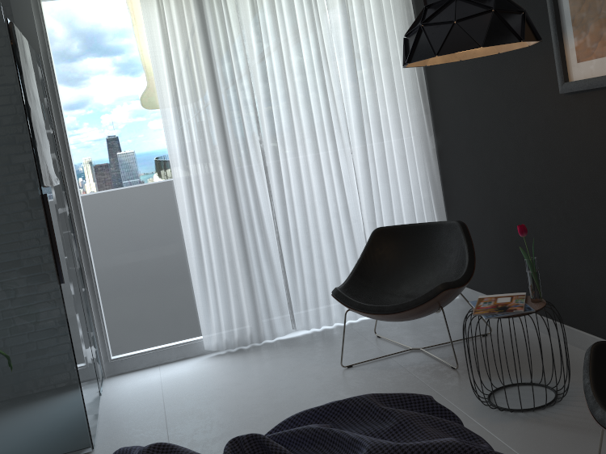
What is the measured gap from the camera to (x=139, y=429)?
3.72m

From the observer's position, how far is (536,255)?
4.01m

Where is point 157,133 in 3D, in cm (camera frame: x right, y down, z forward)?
(-96, -62, 470)

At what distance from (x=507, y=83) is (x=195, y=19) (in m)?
2.04

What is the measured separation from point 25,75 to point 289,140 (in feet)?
5.98

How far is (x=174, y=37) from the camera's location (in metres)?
4.54

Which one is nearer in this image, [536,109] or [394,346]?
[536,109]

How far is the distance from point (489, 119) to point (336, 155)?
1087 mm

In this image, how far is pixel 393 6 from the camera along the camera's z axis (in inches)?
192

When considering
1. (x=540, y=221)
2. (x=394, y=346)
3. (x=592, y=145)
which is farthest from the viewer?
(x=394, y=346)

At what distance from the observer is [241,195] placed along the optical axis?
477 cm

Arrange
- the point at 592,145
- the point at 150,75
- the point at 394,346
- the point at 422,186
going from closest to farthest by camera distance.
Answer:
the point at 592,145
the point at 394,346
the point at 150,75
the point at 422,186

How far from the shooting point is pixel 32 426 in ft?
11.4

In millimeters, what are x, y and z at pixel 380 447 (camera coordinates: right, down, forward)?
(175, 491, 1614)

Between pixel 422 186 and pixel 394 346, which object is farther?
pixel 422 186

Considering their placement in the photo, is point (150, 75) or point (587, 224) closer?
point (587, 224)

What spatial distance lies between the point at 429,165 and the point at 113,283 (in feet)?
7.58

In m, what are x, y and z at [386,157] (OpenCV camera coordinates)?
(0.59, -0.48, 4.97)

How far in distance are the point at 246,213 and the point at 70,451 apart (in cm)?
187

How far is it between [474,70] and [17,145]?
2.60 m

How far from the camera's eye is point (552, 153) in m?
3.65

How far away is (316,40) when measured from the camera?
15.5 ft

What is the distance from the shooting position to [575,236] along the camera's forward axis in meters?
3.60
